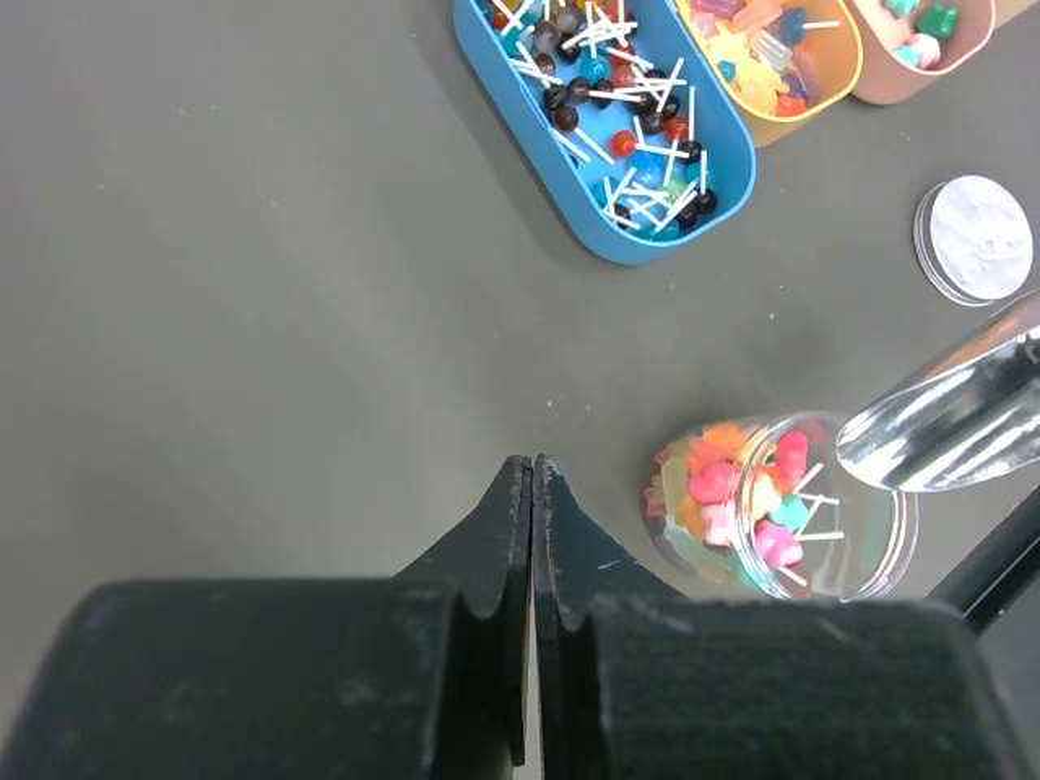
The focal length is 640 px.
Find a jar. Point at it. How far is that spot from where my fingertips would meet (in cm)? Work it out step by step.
Where the fingertips would meet: at (532, 472), depth: about 14.9 cm
Jar: at (842, 532), depth: about 30.9 cm
Forward = object depth - fingertip depth = 30.9 - 14.9 = 16.0 cm
Right of the fingertips: about 15.3 cm
Down from the fingertips: about 5.0 cm
Distance = sqrt(forward^2 + right^2 + down^2) = sqrt(16.0^2 + 15.3^2 + 5.0^2) = 22.7 cm
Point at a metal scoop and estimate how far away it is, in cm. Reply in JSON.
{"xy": [959, 423], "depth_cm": 21.5}
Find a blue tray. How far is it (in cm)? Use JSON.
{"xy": [662, 41], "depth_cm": 34.8}
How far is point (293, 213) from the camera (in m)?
0.316
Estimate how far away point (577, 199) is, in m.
0.320
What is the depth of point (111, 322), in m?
0.290
